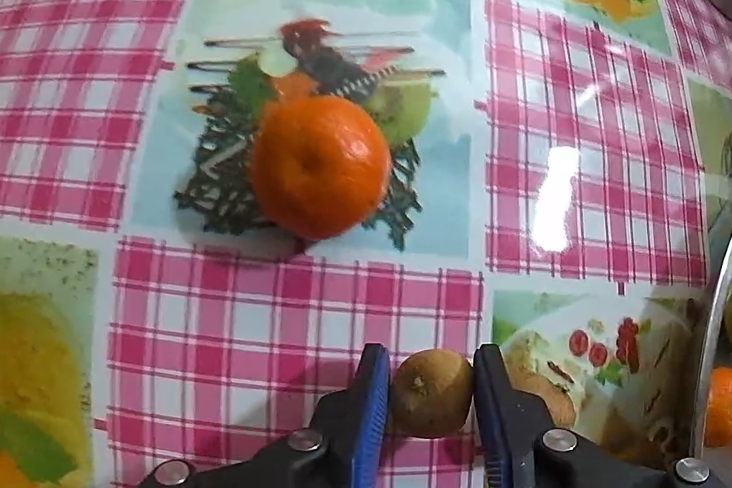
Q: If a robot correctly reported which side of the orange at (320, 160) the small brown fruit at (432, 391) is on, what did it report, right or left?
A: Right.
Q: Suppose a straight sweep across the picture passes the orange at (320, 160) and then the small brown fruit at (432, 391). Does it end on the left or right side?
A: Right.
